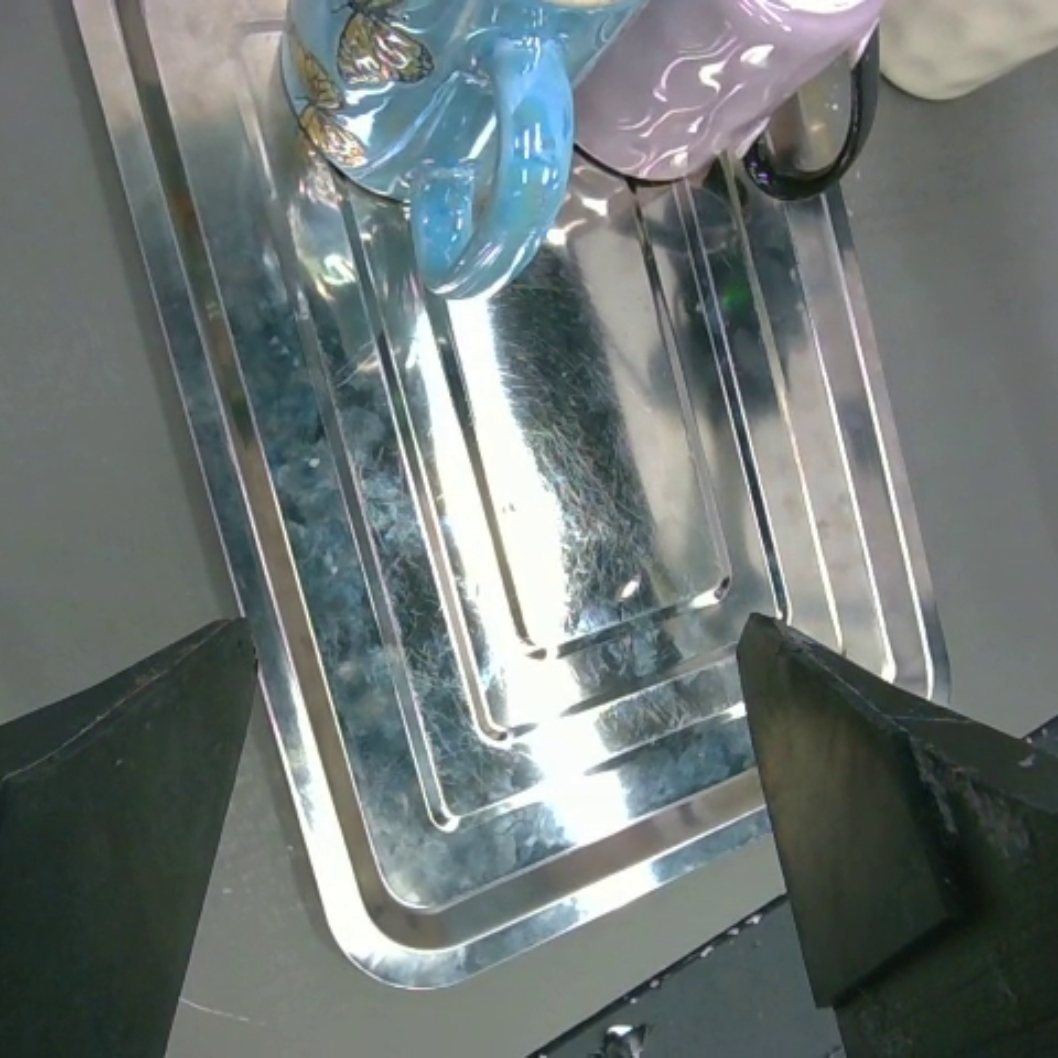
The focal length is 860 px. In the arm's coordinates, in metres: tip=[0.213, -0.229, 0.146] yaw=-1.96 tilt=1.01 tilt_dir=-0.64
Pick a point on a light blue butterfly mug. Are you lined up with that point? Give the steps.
Light blue butterfly mug: at (439, 100)
Going straight down, the gripper lands at: (344, 625)
Gap right in the image: about 0.008 m
Gap up in the image: about 0.136 m
Image right, in the arm's axes = (cos(yaw), sin(yaw)) = (cos(-1.96), sin(-1.96)) = (-0.379, -0.925)
Image up, in the arm's axes = (-sin(yaw), cos(yaw)) = (0.925, -0.379)
Move = gap right * image right + gap up * image up = 0.008 * (-0.379, -0.925) + 0.136 * (0.925, -0.379) = (0.123, -0.059) m
Goal = tip + move = (0.213, -0.229) + (0.123, -0.059) = (0.336, -0.288) m
Length of the move = sqrt(0.123^2 + (-0.059)^2) = 0.136 m
Lined up (within 0.02 m)? 0.136 >= 0.02, so no
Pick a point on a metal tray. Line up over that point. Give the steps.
Metal tray: at (512, 512)
Going straight down, the gripper lands at: (344, 625)
Gap right in the image: about 0.056 m
Gap up in the image: about 0.038 m
Image right, in the arm's axes = (cos(yaw), sin(yaw)) = (cos(-1.96), sin(-1.96)) = (-0.379, -0.925)
Image up, in the arm's axes = (-sin(yaw), cos(yaw)) = (0.925, -0.379)
Move = gap right * image right + gap up * image up = 0.056 * (-0.379, -0.925) + 0.038 * (0.925, -0.379) = (0.014, -0.066) m
Goal = tip + move = (0.213, -0.229) + (0.014, -0.066) = (0.227, -0.295) m
Length of the move = sqrt(0.014^2 + (-0.066)^2) = 0.067 m
Already lined up (within 0.02 m)? 0.067 >= 0.02, so no
